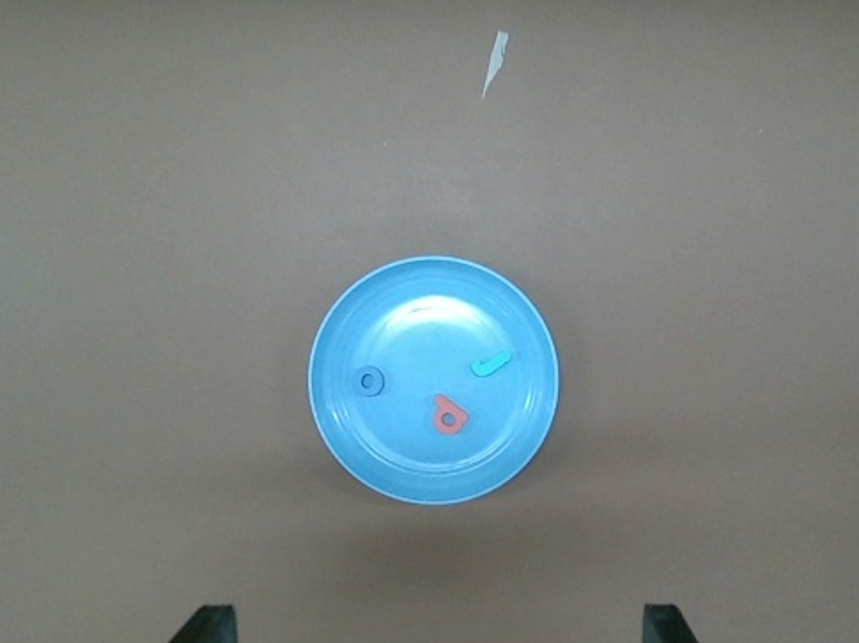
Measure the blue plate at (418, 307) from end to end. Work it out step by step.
True span ≈ 19.6 cm
Endpoints: (309, 381), (558, 381)
Apparent span = 558 - 309 = 249 px
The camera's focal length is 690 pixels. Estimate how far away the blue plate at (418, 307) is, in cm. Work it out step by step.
Depth = focal length × true span / apparent span = 690 × 19.6 / 249 = 54.3 cm
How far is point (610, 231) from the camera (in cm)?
56.1
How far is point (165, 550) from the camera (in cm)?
56.5
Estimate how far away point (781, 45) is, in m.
0.555
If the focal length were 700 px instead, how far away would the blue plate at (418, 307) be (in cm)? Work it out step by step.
Depth = focal length × true span / apparent span = 700 × 19.6 / 249 = 55.1 cm
